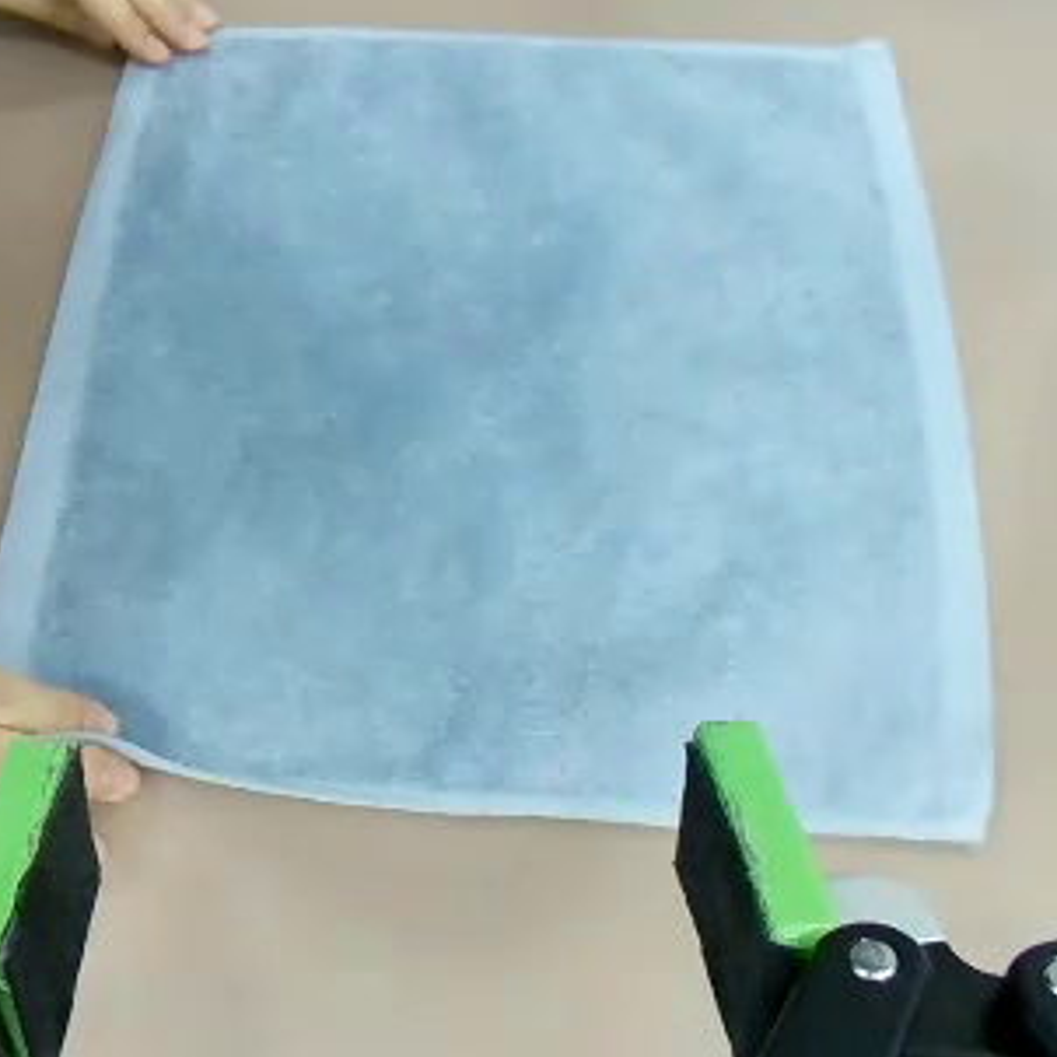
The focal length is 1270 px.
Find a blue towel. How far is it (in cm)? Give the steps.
Location: (498, 418)
Edge pixels: (28, 418), (966, 444)
Apparent span = sqrt((966 - 28)^2 + (444 - 418)^2) = 938 px
True span ≈ 35.3 cm
Depth = focal length * true span / apparent span = 1270 * 35.3 / 938 = 47.8 cm
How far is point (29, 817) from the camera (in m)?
0.123
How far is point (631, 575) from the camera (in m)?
0.425
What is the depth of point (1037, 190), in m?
0.488
